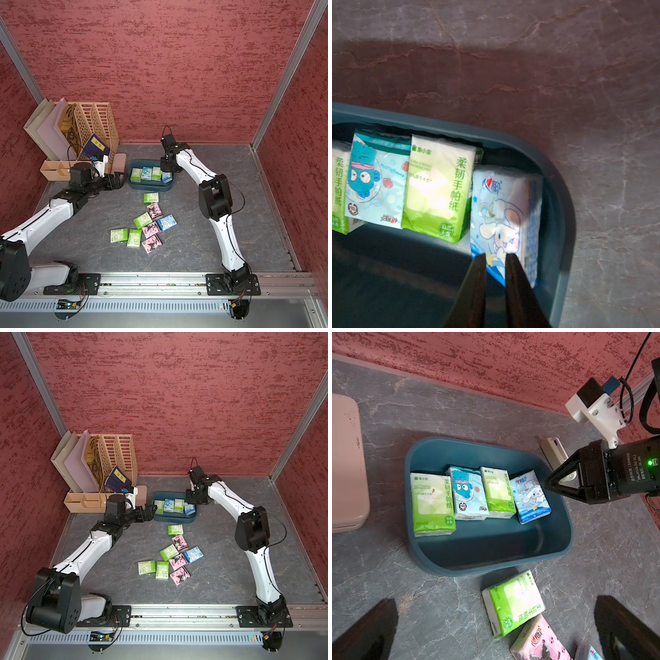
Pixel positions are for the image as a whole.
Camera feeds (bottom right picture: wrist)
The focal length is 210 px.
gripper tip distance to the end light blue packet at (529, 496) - 26.5 cm
